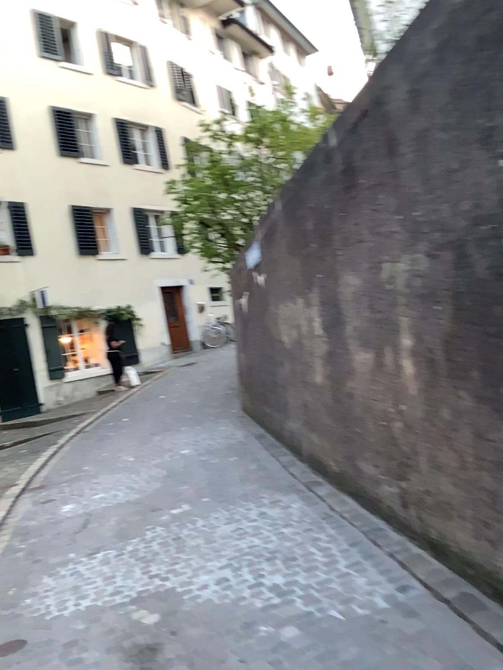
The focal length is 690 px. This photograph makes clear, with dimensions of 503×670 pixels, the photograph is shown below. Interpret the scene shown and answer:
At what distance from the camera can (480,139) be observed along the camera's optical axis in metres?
2.80

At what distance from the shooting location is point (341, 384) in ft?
16.1

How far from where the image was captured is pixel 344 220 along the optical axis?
4.60 meters

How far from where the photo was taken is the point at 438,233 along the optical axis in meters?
3.27

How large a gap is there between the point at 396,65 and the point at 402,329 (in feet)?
4.62

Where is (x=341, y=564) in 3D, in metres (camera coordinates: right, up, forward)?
(0.49, -1.26, 3.83)

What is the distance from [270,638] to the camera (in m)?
3.12

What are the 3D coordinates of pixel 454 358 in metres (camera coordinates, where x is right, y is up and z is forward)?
(0.94, -0.11, 3.23)

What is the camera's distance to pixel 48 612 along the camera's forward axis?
153 inches

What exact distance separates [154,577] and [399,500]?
1515 millimetres

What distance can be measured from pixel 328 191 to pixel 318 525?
2.33 metres

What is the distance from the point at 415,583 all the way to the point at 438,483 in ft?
1.61

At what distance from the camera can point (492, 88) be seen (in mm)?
2675

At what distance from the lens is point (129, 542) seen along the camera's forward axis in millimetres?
4922

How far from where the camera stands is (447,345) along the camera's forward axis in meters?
3.29

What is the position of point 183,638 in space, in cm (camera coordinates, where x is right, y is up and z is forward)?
(-32, -143, 327)
